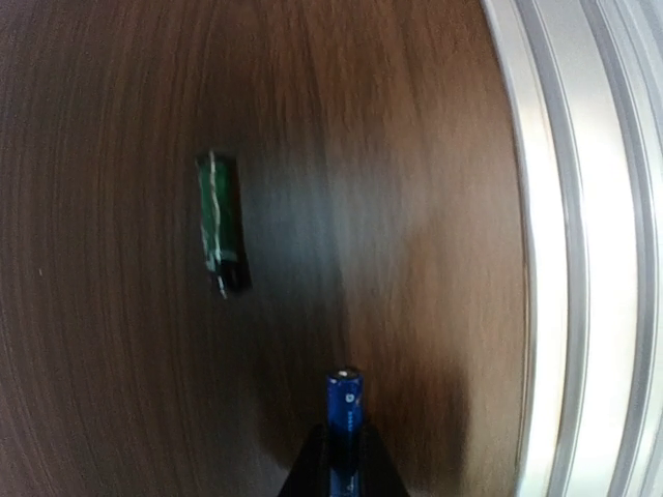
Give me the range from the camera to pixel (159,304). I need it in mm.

About 109 mm.

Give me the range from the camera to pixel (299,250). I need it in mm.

About 100 mm.

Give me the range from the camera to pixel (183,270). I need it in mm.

About 107 mm.

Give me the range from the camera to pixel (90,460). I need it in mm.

About 119 mm.

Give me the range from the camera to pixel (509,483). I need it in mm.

About 90 mm.

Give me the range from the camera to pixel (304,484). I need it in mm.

About 63 mm.

